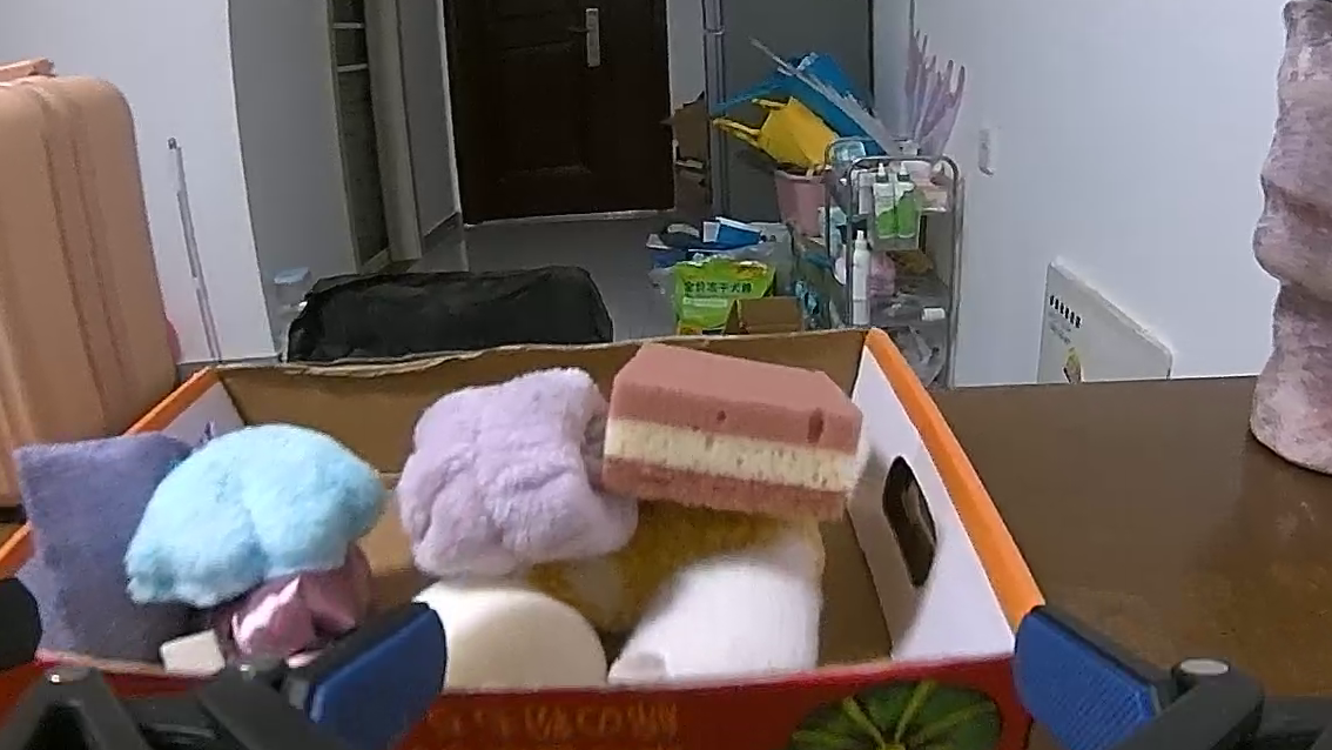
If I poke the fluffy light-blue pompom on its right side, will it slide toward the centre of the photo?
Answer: No
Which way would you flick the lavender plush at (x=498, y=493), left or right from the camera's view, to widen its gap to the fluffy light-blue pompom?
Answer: Right
